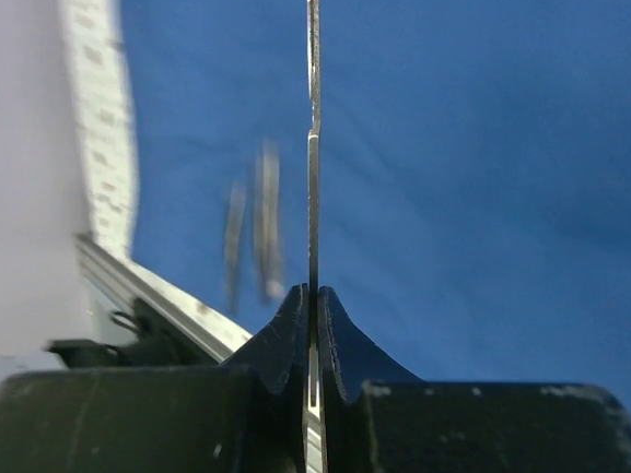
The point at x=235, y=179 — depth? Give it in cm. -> ~36.7 cm
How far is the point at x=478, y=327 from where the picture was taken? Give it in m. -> ~0.246 m
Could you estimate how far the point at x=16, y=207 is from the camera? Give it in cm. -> ~61.4 cm
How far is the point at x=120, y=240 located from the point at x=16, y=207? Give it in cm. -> ~16.9 cm
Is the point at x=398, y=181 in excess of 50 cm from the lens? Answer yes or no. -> No
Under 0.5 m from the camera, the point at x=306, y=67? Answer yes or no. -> Yes
